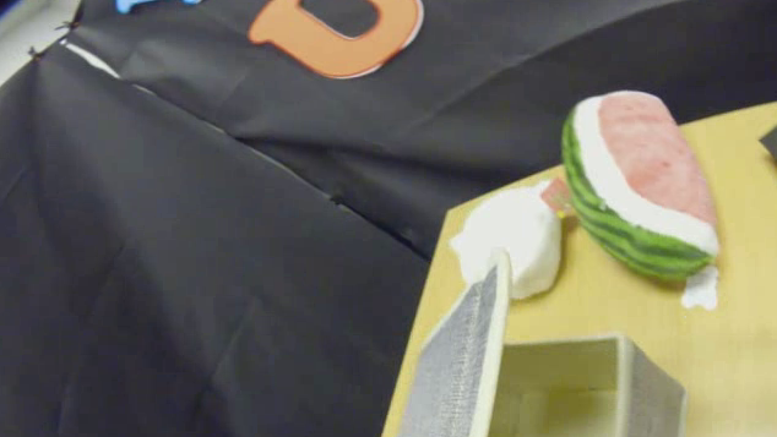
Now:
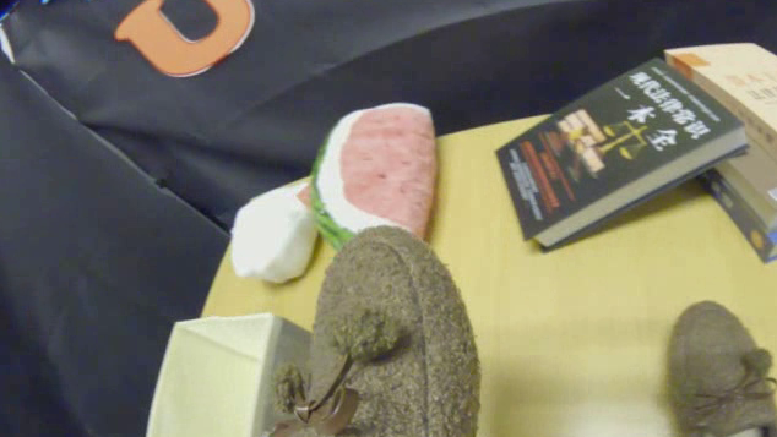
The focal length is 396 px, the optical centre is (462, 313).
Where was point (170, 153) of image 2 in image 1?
[342, 165]
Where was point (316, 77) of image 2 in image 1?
[515, 69]
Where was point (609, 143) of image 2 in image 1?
out of view
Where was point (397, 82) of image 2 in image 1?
[603, 73]
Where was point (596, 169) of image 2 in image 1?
out of view
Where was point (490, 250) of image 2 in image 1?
out of view
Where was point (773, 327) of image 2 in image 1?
out of view
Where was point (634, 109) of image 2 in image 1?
out of view
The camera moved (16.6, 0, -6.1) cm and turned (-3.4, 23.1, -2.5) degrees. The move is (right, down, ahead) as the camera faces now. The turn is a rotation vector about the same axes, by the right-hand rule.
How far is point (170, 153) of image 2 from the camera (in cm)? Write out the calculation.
In image 1: (342, 165)
Lens distortion: too large to triangulate
Estimated depth ≈ 70.7 cm
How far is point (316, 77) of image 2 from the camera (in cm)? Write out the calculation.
In image 1: (515, 69)
Lens distortion: too large to triangulate
Estimated depth ≈ 56.3 cm
